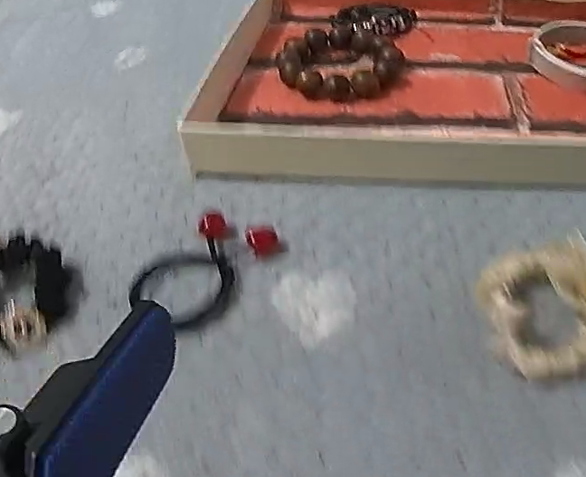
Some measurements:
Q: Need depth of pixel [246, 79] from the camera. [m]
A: 0.410 metres
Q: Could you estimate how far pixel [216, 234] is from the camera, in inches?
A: 11.8 inches
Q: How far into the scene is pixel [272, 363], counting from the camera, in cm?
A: 24.7 centimetres
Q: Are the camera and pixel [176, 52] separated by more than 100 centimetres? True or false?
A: False
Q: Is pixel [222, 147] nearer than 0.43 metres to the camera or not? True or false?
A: True
